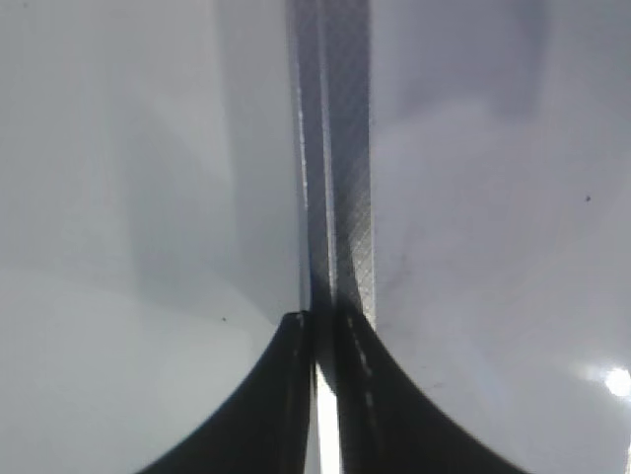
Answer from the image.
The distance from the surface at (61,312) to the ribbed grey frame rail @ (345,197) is 8cm.
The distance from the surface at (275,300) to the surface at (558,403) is 9cm.
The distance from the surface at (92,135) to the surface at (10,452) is 9cm.
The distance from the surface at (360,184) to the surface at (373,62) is 3cm.
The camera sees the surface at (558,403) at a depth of 14cm.
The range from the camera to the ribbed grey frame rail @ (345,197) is 12cm.
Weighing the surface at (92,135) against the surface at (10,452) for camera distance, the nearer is the surface at (92,135).
